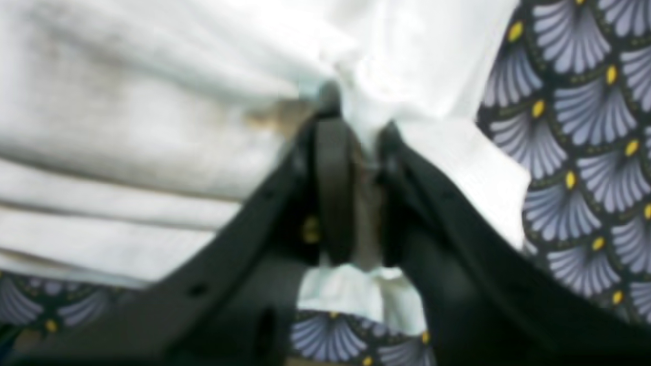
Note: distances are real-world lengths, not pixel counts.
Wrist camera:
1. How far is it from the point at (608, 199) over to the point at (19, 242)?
204 mm
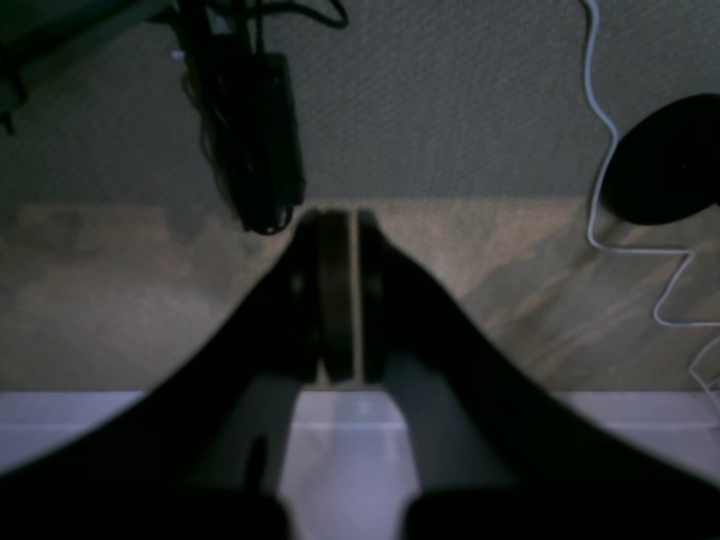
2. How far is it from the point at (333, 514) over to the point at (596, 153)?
855 mm
